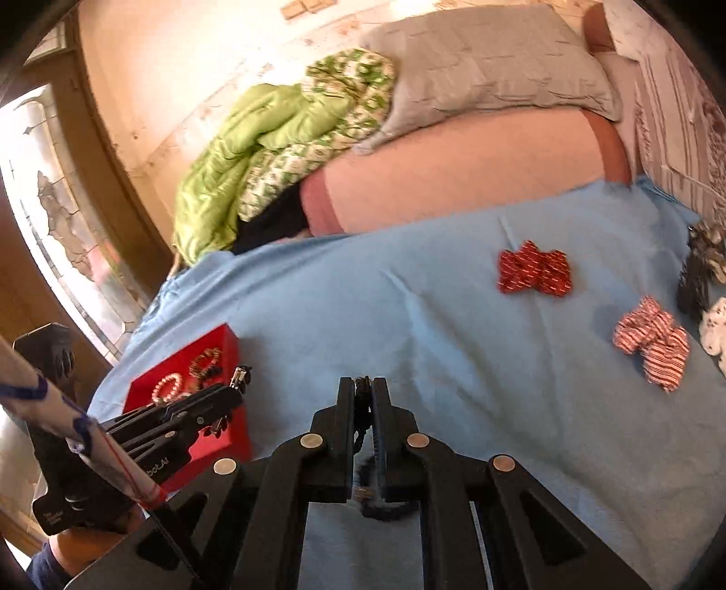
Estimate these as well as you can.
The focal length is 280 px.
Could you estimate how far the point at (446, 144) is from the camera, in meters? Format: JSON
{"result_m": 0.467}

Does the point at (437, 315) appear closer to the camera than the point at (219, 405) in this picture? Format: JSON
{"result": false}

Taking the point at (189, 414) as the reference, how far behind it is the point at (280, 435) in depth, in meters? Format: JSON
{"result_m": 0.100}

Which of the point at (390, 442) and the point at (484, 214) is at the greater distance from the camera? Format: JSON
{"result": "point at (484, 214)"}

